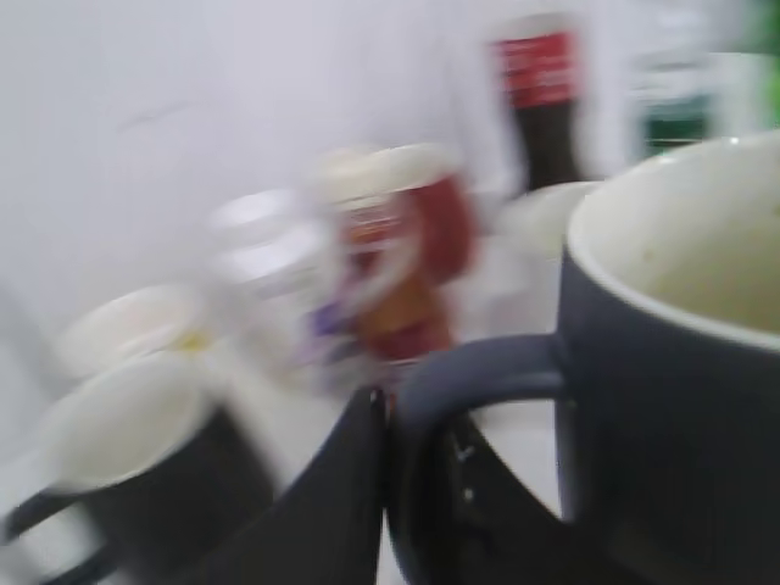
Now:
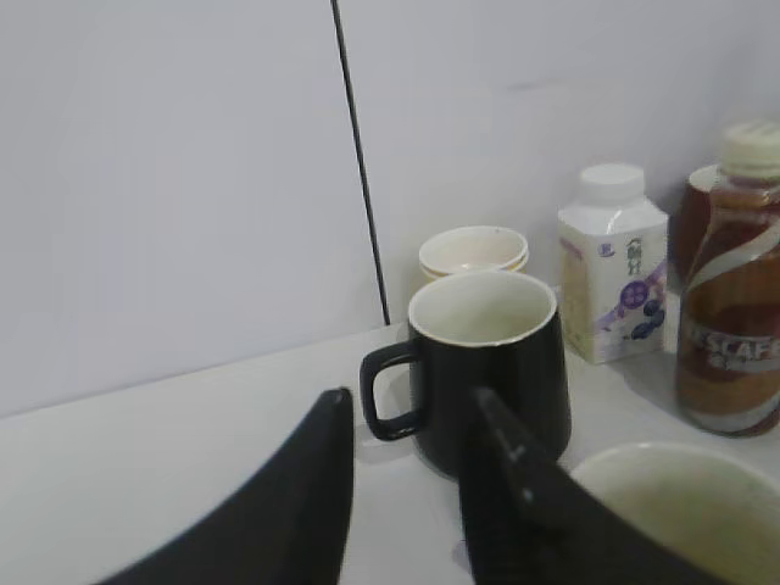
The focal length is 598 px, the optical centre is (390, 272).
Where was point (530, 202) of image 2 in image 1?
[207, 237]
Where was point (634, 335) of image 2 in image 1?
[332, 360]
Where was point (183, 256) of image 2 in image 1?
out of view
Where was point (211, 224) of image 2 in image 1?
out of view
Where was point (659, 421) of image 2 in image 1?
hidden
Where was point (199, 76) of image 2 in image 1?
out of view
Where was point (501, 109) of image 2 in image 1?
[129, 149]
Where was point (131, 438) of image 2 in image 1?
out of view
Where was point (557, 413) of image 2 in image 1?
[248, 500]
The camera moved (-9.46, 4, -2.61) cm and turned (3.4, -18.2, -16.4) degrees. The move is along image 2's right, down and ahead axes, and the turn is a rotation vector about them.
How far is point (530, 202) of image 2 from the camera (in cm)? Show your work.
In image 1: (207, 237)
Lens distortion: small
Without the rotation = (207, 237) rotated by (-3.4, 18.2, 16.4) degrees = (412, 252)
Parallax in x = 412 - 530 = -118 px
Pixels from centre = 412 - 390 = 22 px
Depth = (focal length * move right - pixels from centre * move ahead) / parallax = (598 * (-9.46) - 22 * (-2.61)) / (-118) = (-5657.08 - (-57.42)) / (-118) = -5599.66 / (-118) = 47.5 cm
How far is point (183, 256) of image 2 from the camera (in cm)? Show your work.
In image 1: out of view, so can't triangulate
Depth ~ 42.0 cm
